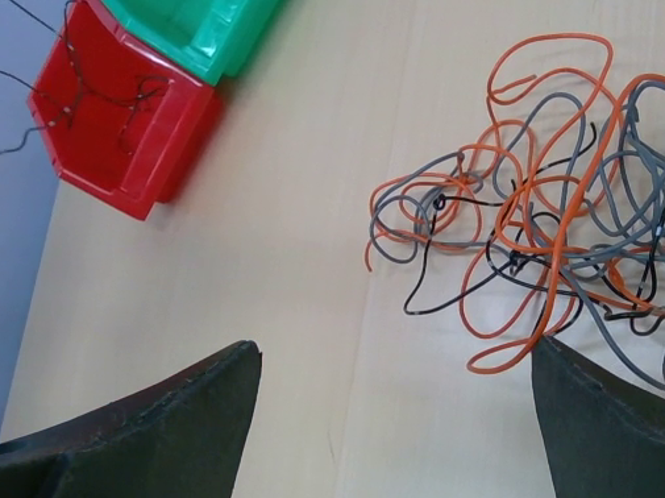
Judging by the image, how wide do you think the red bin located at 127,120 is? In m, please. about 0.118 m
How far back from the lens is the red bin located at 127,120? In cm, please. about 50.9 cm
